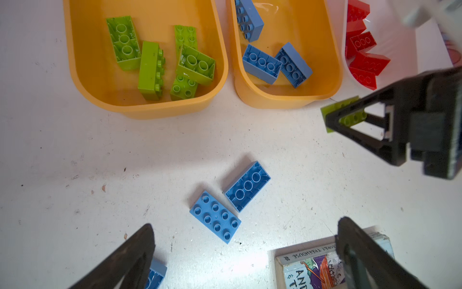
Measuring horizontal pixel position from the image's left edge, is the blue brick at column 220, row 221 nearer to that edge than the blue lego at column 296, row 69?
yes
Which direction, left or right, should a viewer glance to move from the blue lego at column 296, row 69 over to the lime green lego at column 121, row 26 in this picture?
left
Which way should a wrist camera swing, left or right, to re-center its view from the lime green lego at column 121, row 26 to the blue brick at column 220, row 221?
right
